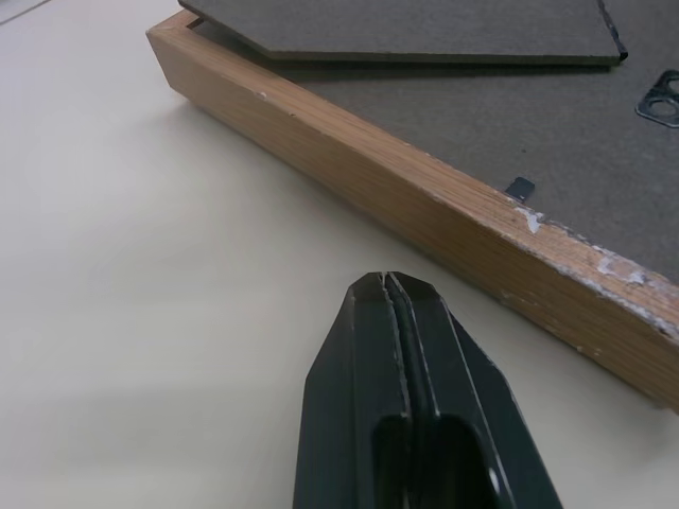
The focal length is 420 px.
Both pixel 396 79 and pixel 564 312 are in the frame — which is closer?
pixel 564 312

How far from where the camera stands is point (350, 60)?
0.376 ft

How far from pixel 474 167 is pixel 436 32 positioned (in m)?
0.04

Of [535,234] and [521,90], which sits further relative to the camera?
[521,90]

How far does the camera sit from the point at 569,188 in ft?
0.32

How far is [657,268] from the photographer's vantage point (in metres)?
0.09

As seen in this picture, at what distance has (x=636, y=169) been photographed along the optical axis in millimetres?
99

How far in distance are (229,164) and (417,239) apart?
6.9cm

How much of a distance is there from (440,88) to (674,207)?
63 mm

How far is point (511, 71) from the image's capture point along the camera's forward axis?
117mm

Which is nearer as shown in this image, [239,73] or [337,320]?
[337,320]

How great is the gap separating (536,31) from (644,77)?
3.3 cm

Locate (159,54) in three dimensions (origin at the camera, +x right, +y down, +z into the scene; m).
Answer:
(-0.057, -0.064, 0.132)

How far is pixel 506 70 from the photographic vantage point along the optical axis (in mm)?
118

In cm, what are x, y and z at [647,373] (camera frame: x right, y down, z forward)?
(6.1, 2.3, 8.1)

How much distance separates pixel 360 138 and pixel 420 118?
0.02 metres

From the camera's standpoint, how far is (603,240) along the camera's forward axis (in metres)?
0.09

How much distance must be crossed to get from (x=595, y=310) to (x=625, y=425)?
0.105 feet

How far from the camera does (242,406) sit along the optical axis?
0.10 m

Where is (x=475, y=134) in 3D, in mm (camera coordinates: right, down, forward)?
(35, -31, 107)

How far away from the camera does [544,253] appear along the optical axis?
80 millimetres
